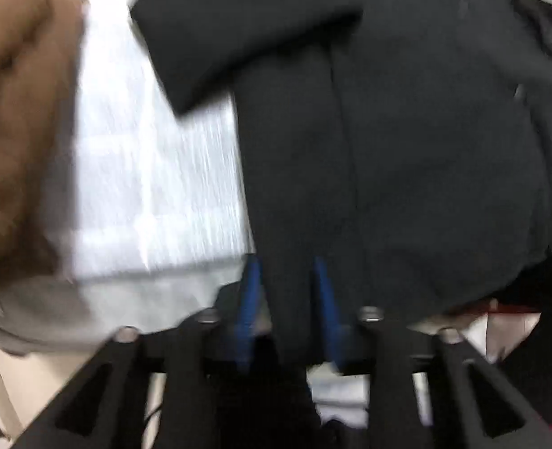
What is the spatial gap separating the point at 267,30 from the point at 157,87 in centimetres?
9.7

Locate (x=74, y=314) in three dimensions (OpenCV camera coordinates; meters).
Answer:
(-0.143, 0.068, 0.150)

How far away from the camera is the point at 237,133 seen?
0.17m

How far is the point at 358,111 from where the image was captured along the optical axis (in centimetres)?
18.4

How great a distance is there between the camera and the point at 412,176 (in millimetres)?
178

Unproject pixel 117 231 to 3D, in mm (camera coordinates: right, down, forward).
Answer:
(-107, 7, 166)

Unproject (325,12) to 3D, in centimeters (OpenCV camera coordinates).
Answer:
(3.8, -16.5, 16.8)

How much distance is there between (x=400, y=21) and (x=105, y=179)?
0.993ft

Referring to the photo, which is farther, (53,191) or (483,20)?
(483,20)

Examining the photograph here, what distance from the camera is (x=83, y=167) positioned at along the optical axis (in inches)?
6.78

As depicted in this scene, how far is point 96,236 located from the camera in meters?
0.16

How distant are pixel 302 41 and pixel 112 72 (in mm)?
171

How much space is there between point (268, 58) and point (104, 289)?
202 mm

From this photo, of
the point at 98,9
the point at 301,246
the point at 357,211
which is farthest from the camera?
the point at 98,9

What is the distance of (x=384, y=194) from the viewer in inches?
6.88

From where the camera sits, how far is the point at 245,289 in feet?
0.33

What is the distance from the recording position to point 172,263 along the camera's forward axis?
165 millimetres

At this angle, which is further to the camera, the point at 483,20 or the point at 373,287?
the point at 483,20

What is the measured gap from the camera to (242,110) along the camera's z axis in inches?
6.64

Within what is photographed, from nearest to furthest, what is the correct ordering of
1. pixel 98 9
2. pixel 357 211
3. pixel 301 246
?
pixel 301 246 < pixel 357 211 < pixel 98 9

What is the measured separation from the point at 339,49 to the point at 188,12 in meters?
0.13

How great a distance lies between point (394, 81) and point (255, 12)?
0.13 m

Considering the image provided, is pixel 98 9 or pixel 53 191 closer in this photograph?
pixel 53 191
